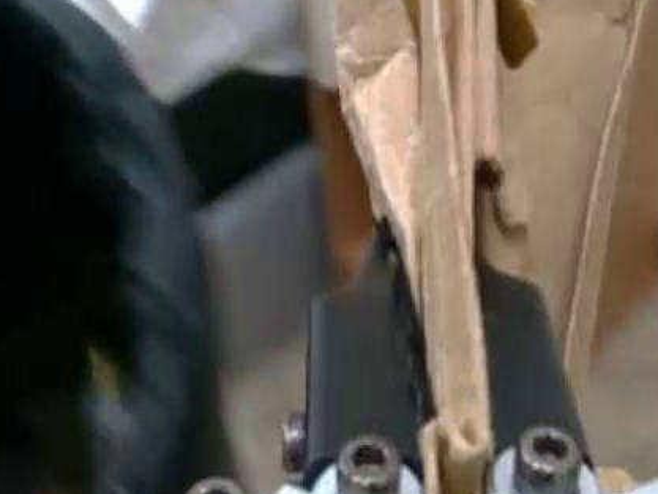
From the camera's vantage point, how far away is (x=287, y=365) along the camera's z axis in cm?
110.1

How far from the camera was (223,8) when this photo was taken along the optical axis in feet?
3.191

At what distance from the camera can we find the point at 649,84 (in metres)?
0.991

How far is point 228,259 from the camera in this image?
103.3 cm
